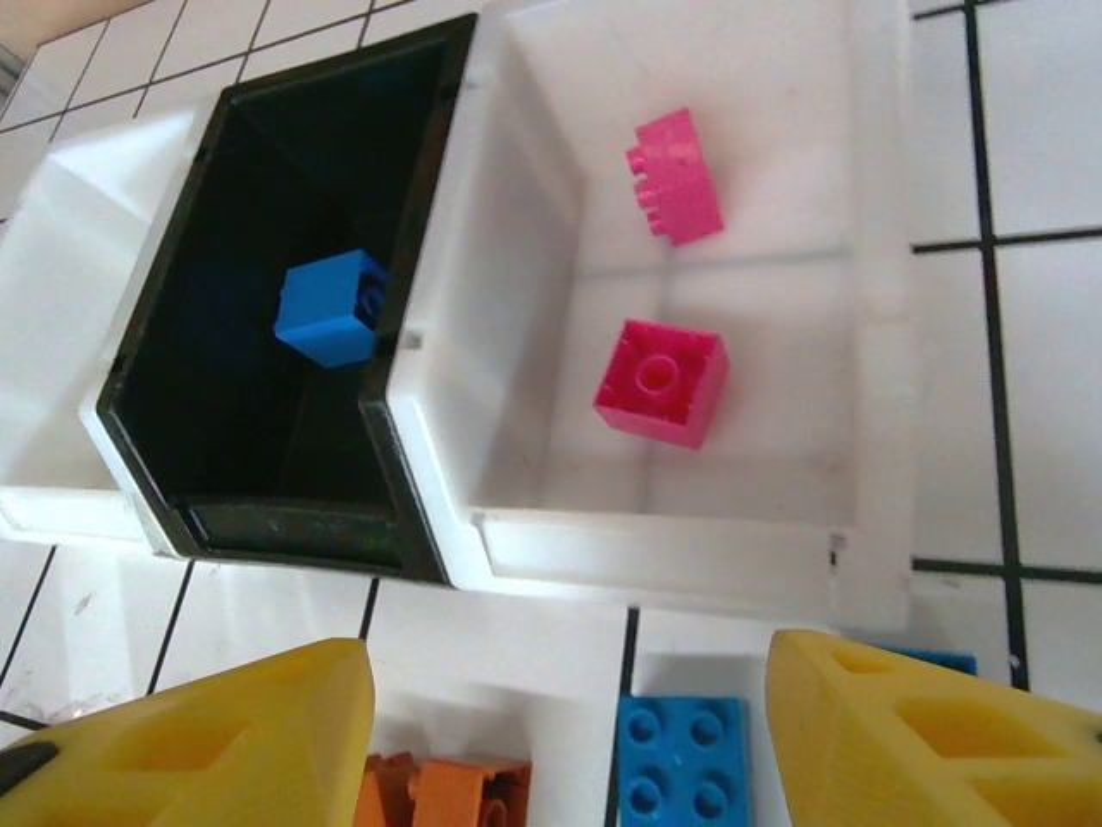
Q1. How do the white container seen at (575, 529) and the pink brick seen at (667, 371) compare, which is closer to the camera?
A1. Going with the white container.

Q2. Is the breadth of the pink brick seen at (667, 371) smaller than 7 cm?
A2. Yes

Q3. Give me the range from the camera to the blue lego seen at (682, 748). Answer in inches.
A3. I'd estimate 6.8 in.

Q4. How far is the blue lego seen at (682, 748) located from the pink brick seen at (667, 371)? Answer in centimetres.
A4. Estimated: 10.5 cm.

